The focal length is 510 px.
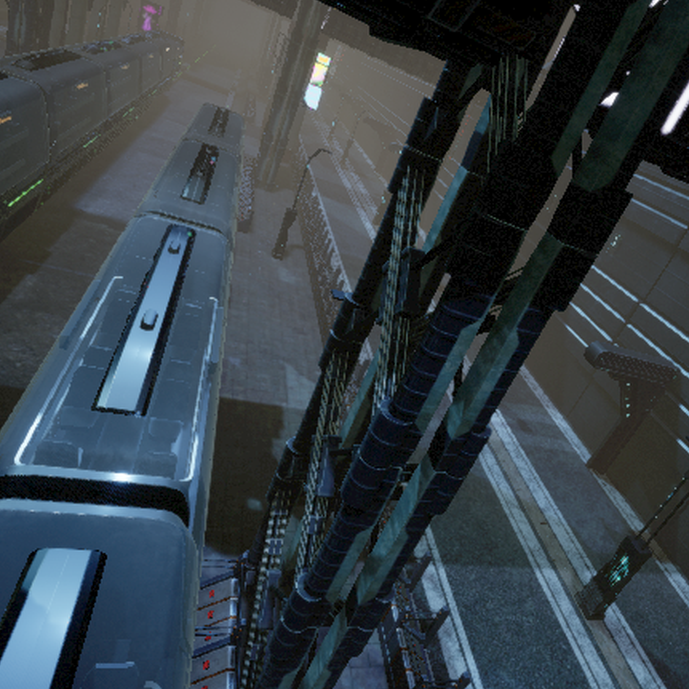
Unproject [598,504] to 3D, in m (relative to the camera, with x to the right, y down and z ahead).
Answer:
(8.73, 5.42, 17.04)

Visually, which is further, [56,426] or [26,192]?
[26,192]

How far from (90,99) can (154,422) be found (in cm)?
2187

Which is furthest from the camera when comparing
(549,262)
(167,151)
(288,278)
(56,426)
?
(167,151)

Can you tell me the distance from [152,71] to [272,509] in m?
41.0

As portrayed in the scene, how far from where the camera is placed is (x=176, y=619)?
693 cm

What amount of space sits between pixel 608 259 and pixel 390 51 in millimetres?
18621

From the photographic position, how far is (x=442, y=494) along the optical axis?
6.22 m

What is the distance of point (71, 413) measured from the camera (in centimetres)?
833

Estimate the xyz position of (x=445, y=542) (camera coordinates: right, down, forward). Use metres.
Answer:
(2.69, 5.10, 13.51)

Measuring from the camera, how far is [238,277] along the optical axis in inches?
871

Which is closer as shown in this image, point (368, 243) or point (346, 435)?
point (346, 435)

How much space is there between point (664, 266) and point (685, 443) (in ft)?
21.5

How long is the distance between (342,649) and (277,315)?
46.3ft

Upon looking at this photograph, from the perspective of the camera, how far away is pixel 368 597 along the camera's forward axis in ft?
23.5

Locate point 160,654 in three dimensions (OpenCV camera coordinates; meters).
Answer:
(-2.31, 3.96, 7.28)

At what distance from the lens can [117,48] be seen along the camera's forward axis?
105 feet

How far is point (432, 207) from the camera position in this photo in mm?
39285

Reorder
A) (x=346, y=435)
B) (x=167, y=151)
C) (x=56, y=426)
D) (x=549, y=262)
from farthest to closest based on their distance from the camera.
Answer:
(x=167, y=151) > (x=56, y=426) > (x=346, y=435) > (x=549, y=262)

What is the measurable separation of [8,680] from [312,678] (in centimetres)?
537

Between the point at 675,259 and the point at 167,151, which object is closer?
the point at 675,259

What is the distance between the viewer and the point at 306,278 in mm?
24303

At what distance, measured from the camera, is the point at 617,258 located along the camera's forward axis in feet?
66.0
